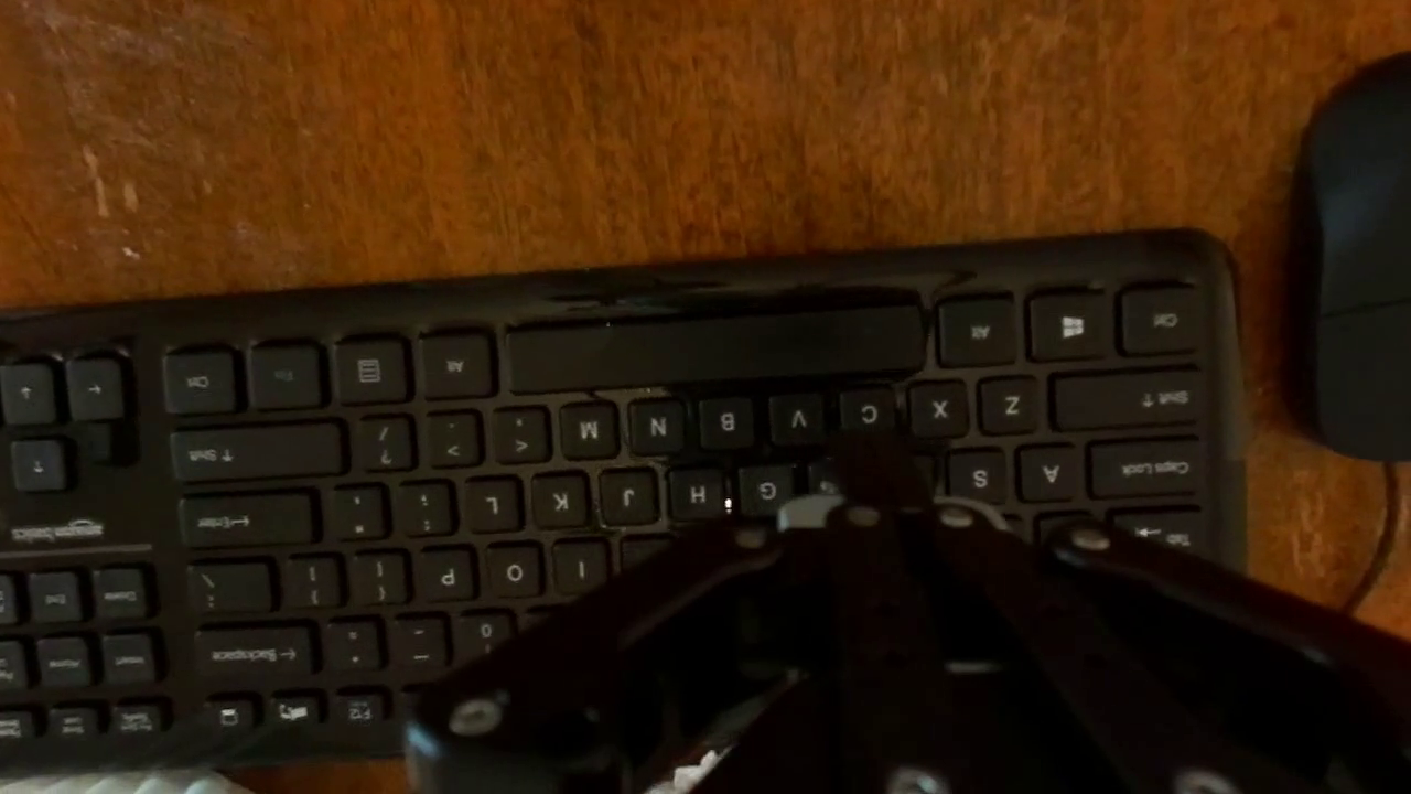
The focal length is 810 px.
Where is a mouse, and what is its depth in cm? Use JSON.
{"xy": [1367, 265], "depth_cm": 20.2}
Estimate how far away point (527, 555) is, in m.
0.22
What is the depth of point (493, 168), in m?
0.23
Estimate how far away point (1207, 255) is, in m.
0.21
